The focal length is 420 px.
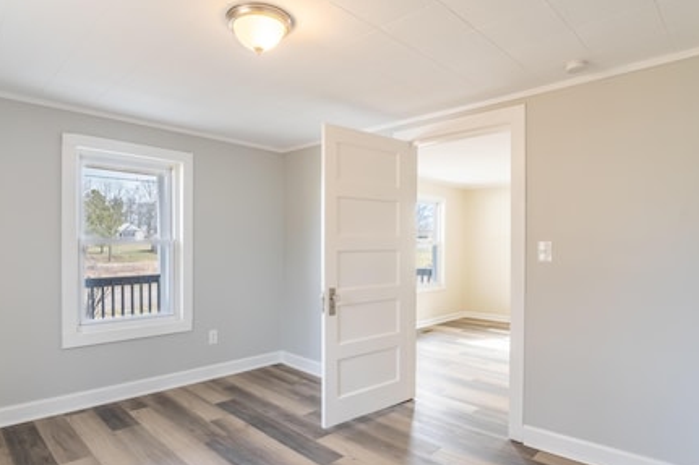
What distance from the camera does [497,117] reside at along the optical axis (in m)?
3.07

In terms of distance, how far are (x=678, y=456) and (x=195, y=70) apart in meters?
3.52

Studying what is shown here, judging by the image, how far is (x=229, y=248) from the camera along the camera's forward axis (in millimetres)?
4247

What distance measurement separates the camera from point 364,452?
264cm

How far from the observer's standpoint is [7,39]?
2.16 metres

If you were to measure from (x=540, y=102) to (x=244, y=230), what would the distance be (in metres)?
2.92

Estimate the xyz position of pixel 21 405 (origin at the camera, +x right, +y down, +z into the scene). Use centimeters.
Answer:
(-240, 127, 291)

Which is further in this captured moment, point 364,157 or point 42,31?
point 364,157

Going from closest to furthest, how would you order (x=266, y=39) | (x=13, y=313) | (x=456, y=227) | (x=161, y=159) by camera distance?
(x=266, y=39)
(x=13, y=313)
(x=161, y=159)
(x=456, y=227)

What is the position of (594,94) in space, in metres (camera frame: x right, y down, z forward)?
(1.48, -0.83, 2.69)

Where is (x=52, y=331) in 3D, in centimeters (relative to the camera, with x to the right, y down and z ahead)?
(-229, 77, 309)

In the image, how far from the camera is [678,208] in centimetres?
241

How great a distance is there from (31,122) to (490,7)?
319 cm

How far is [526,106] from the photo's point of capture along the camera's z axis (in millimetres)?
2951

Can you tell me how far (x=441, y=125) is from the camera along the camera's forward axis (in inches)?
133

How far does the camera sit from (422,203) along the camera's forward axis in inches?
280

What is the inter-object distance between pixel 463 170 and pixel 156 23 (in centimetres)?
487

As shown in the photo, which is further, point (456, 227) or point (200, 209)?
point (456, 227)

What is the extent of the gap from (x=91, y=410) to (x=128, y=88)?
8.10 feet

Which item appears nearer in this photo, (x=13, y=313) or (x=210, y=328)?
(x=13, y=313)

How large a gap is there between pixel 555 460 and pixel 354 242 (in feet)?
6.23

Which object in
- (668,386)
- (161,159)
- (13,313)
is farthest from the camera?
(161,159)

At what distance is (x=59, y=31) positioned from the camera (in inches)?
82.0
